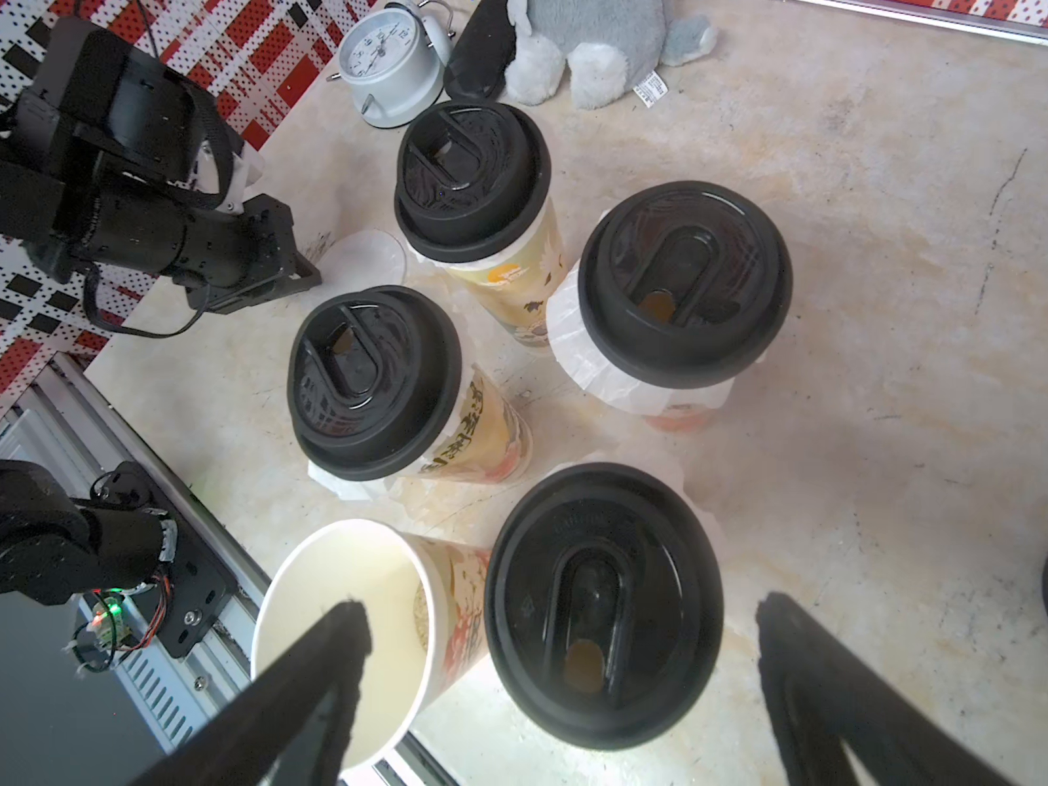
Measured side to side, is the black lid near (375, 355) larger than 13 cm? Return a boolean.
false
